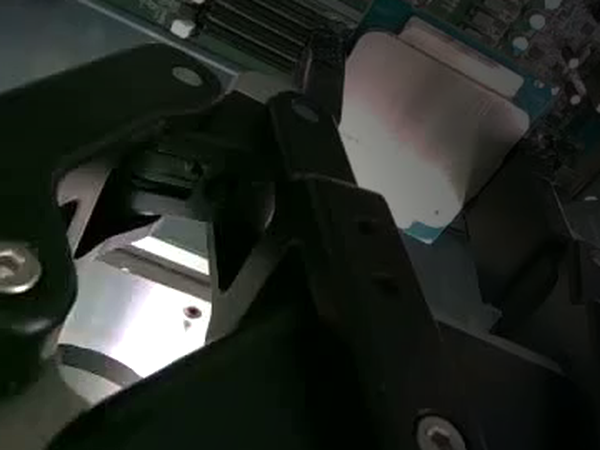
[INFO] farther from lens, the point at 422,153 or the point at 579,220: the point at 579,220
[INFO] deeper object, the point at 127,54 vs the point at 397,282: the point at 127,54
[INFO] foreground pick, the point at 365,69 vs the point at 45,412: the point at 45,412
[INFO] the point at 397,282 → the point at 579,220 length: 266 mm
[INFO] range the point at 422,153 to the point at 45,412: 103 mm
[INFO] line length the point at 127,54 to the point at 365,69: 53 mm
